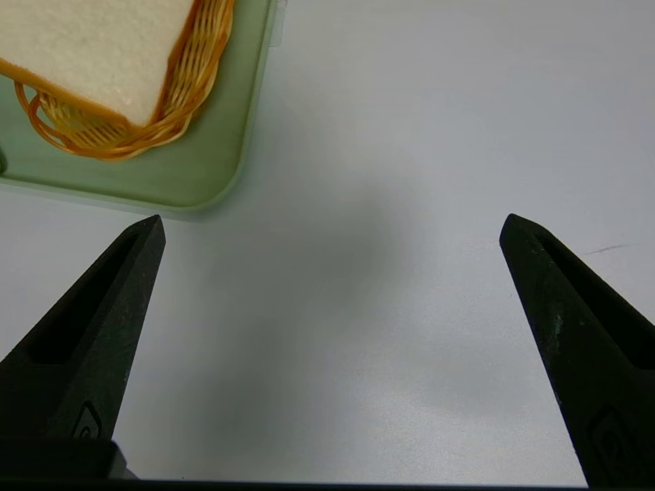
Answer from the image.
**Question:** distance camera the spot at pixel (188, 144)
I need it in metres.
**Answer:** The z-distance from the camera to the spot at pixel (188, 144) is 0.250 metres.

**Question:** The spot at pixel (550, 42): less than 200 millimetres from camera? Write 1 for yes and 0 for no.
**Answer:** 0

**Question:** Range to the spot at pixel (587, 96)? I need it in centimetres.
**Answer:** The z-distance from the camera to the spot at pixel (587, 96) is 24.6 centimetres.

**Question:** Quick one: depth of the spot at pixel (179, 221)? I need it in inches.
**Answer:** Looking through the camera, the spot at pixel (179, 221) is about 9.8 inches away.

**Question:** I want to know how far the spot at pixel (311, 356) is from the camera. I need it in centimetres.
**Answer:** In this image, the depth of the spot at pixel (311, 356) is roughly 23.7 centimetres.

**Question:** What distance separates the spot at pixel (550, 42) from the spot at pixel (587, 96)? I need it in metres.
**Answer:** The actual distance between the spot at pixel (550, 42) and the spot at pixel (587, 96) is close to 0.036 metres.

